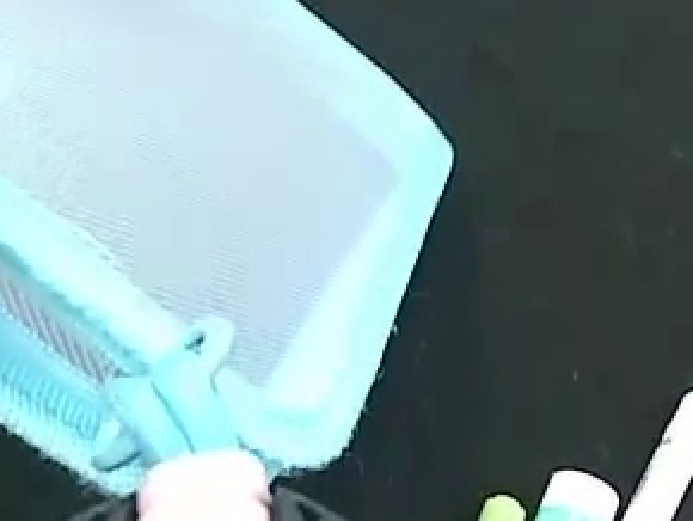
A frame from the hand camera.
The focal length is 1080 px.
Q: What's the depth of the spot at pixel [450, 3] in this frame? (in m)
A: About 0.372 m.
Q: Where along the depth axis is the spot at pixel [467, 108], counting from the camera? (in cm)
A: About 35.8 cm.
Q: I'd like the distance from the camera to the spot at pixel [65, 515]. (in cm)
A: About 26.9 cm.
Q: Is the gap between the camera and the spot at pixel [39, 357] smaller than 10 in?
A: Yep.
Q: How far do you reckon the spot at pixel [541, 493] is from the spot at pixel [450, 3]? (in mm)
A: About 165 mm.
